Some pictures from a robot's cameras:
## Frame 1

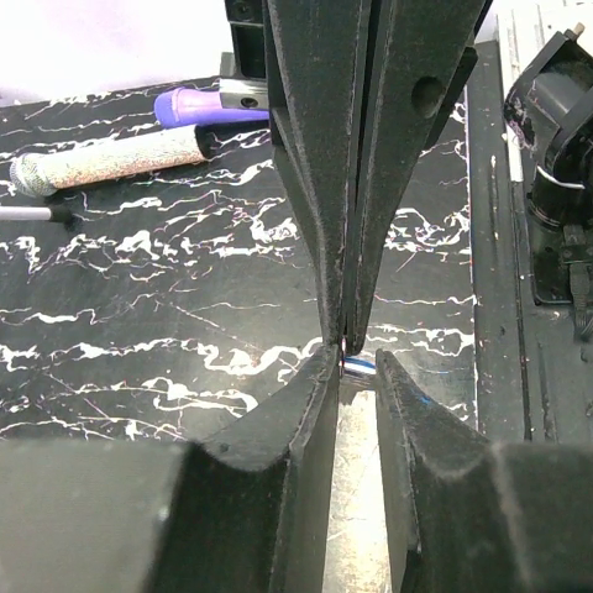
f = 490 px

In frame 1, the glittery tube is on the left.
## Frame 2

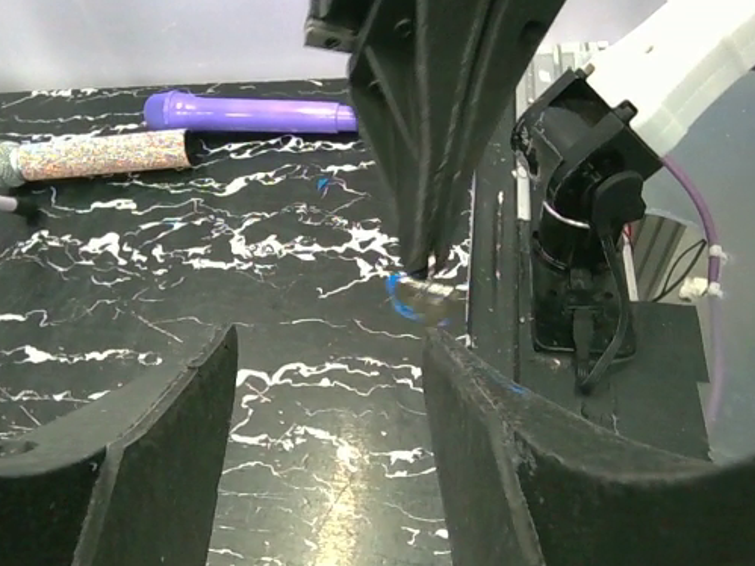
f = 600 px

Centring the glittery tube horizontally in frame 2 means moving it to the right.
